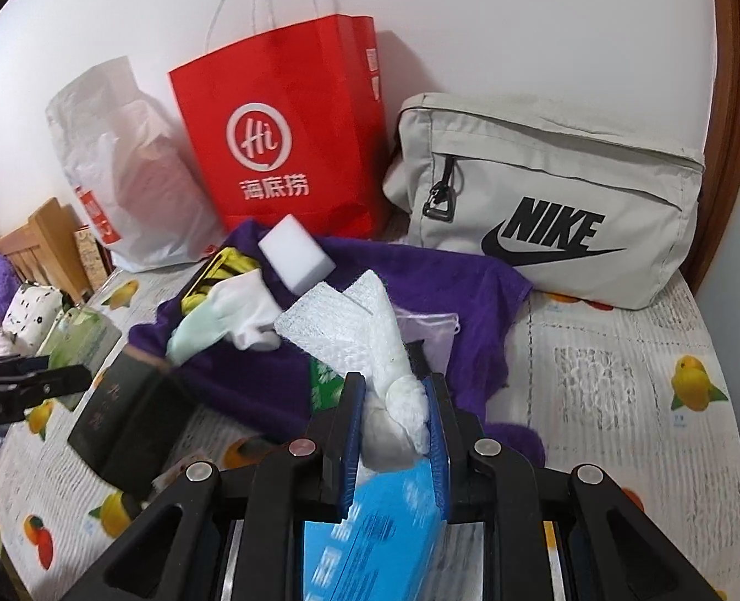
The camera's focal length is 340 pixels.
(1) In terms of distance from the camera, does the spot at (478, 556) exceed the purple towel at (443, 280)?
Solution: No.
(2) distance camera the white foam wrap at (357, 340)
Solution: From the viewpoint of this photo, the white foam wrap at (357, 340) is 13.5 cm away.
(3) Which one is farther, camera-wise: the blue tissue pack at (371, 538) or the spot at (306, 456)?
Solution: As for the blue tissue pack at (371, 538) and the spot at (306, 456), the farther away is the blue tissue pack at (371, 538).
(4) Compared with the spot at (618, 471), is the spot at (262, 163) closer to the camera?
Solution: No.
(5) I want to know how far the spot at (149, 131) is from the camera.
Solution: Along the camera's viewing axis, the spot at (149, 131) is 35.4 cm out.
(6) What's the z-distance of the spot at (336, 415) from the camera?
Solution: Relative to the camera, the spot at (336, 415) sits at a depth of 9.5 cm.
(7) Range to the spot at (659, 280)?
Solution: The camera is separated from the spot at (659, 280) by 25.5 cm.
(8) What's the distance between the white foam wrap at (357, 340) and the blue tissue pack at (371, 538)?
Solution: The real-world distance between the white foam wrap at (357, 340) and the blue tissue pack at (371, 538) is approximately 10.4 cm.
